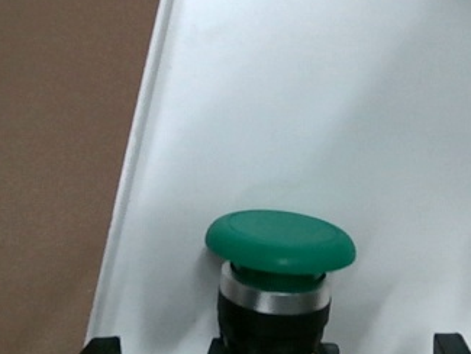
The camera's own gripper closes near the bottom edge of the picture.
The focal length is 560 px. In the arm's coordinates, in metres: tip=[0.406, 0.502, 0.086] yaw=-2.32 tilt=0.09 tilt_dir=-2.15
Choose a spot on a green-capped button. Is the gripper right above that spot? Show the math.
Green-capped button: at (278, 296)
Going straight down, the gripper lands at: (275, 312)
Gap right in the picture: about 0.002 m
Gap up in the picture: about 0.006 m
Picture right, in the arm's axes = (cos(yaw), sin(yaw)) = (cos(-2.32), sin(-2.32)) = (-0.681, -0.732)
Picture up, in the arm's axes = (-sin(yaw), cos(yaw)) = (0.732, -0.681)
Move = gap right * picture right + gap up * picture up = 0.002 * (-0.681, -0.732) + 0.006 * (0.732, -0.681) = (0.003, -0.006) m
New position = tip + move = (0.406, 0.502) + (0.003, -0.006) = (0.409, 0.496) m
Distance to move = sqrt(0.003^2 + (-0.006)^2) = 0.007 m
Lined up (within 0.02 m)? 0.007 < 0.02, so yes
